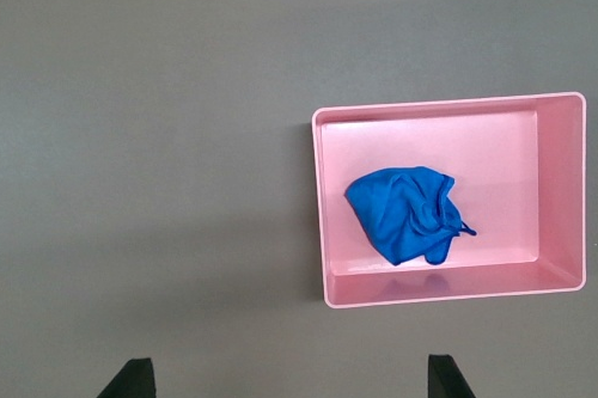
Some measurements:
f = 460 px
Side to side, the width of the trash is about 12.2 cm.
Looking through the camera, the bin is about 59.5 cm away.
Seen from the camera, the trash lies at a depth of 61.7 cm.
